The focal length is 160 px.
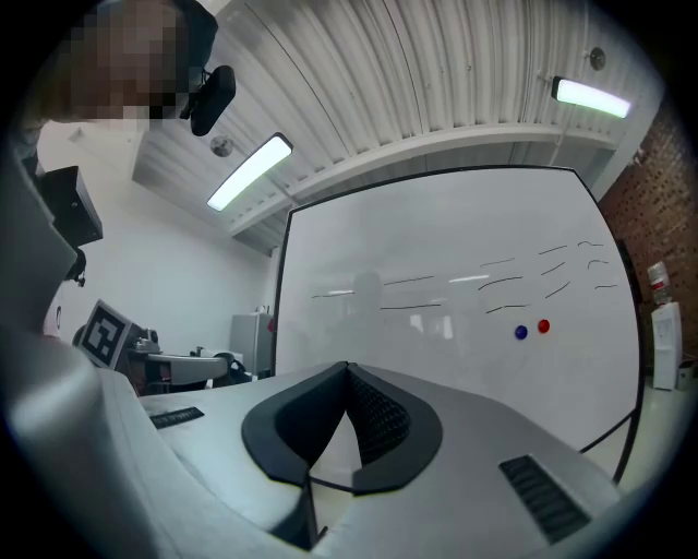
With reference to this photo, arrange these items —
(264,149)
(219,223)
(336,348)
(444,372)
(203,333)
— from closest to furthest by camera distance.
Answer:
1. (444,372)
2. (336,348)
3. (264,149)
4. (203,333)
5. (219,223)

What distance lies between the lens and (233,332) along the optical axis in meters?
2.114

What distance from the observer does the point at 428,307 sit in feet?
1.131

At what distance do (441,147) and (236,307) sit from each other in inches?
132.41

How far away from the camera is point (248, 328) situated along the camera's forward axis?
2043mm

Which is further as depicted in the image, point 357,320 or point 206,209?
point 206,209

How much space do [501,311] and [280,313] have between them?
578mm

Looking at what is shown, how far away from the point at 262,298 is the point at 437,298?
307.7cm

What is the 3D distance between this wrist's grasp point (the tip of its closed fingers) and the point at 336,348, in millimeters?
306

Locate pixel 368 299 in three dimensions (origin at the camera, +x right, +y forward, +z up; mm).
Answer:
(45, 399, -53)

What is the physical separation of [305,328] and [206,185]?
2471 millimetres

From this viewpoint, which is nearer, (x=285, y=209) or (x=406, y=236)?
(x=406, y=236)

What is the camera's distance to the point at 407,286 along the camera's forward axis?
0.376 metres

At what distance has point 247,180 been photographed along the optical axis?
1.245 meters

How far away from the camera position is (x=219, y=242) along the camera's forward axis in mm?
2197

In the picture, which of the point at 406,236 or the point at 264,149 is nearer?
the point at 406,236

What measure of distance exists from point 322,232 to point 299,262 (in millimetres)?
125

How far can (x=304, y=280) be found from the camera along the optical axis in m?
0.487

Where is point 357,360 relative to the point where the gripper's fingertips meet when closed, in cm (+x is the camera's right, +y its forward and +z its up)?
(2.5, 25.4, -14.0)

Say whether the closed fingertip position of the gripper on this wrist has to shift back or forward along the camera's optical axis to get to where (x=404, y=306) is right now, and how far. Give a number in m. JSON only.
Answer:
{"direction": "forward", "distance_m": 0.258}

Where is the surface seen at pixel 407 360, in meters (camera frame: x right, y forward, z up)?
(0.125, 0.324, -0.179)

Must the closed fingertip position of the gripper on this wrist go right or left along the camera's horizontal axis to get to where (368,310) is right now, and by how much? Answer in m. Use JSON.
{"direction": "right", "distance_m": 0.052}

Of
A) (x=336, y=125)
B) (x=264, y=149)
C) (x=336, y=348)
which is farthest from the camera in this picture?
(x=336, y=125)

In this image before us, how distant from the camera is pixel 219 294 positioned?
82.59 inches

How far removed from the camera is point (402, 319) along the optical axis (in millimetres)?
356

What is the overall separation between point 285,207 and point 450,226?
2.418m

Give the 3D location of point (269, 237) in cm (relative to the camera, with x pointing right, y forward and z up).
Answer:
(-150.9, 290.2, 77.1)
